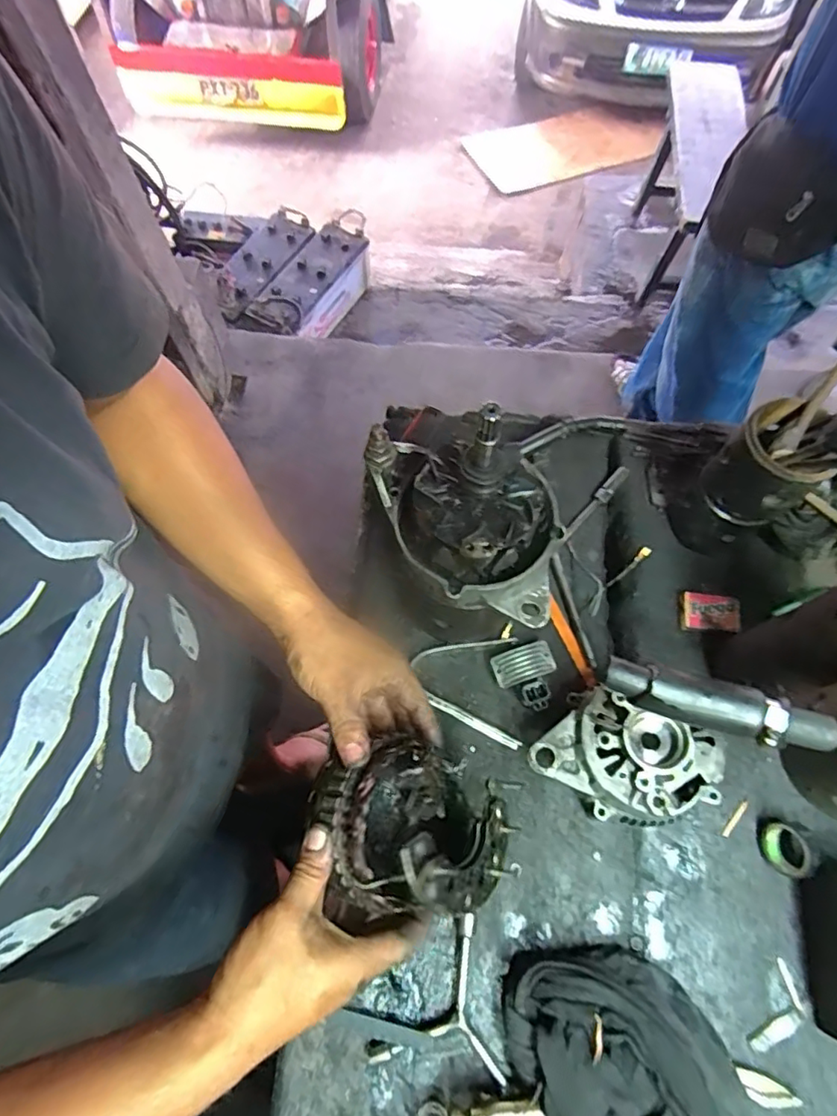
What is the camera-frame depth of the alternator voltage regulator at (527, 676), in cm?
57.5
